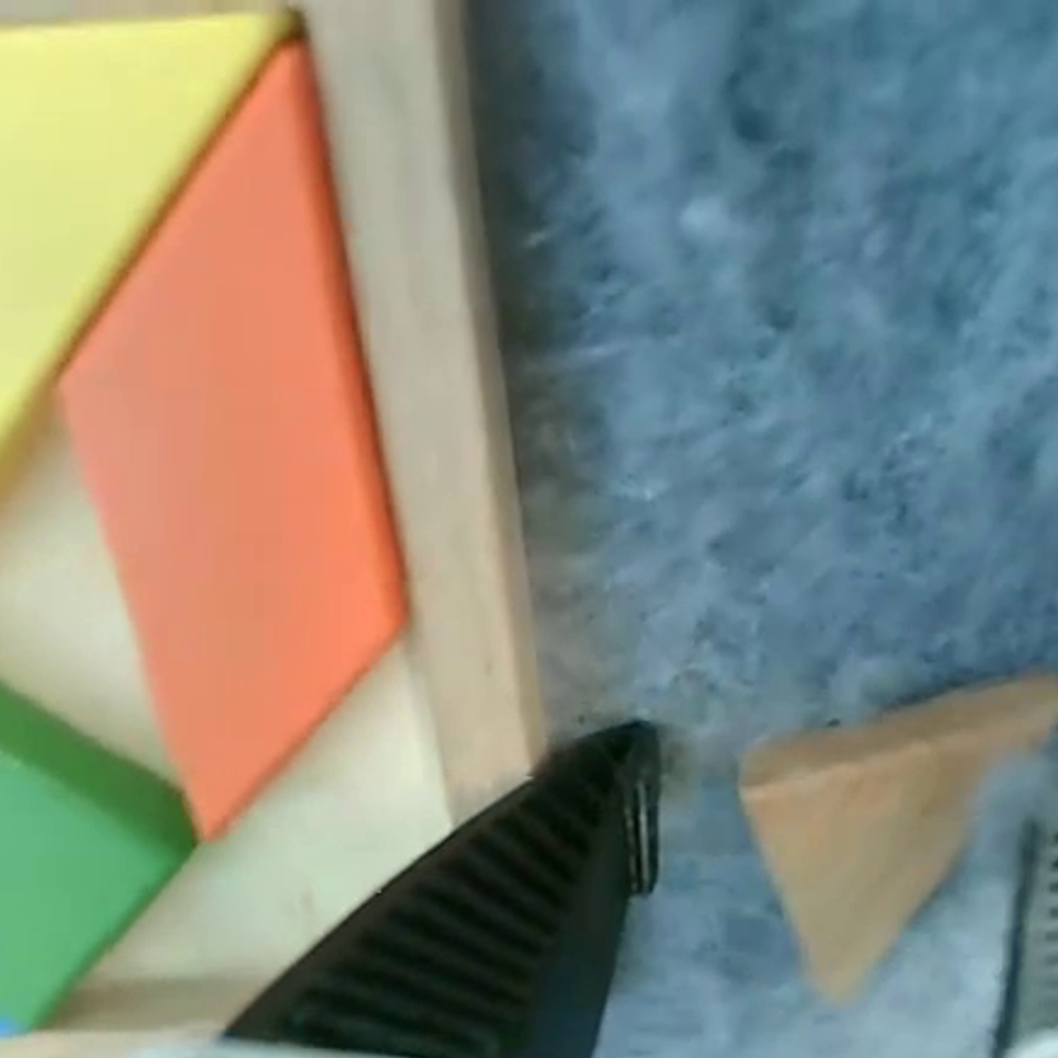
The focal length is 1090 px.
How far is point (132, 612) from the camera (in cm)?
9.9
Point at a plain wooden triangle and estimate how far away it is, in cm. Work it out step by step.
Pixel: (889, 814)
Opposite edges: (808, 733), (960, 850)
Size in pixels = √((960 - 808)² + (850 - 733)²) = 192 px
Physical size ≈ 2.0 cm
Distance = focal length · physical size / size in pixels = 1090 · 2.0 / 192 = 11.4 cm
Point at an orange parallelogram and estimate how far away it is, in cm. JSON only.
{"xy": [229, 462], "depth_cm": 9.3}
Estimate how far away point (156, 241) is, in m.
0.085
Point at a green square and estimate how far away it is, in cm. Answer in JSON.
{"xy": [15, 840], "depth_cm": 11.2}
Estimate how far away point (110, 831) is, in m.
0.111
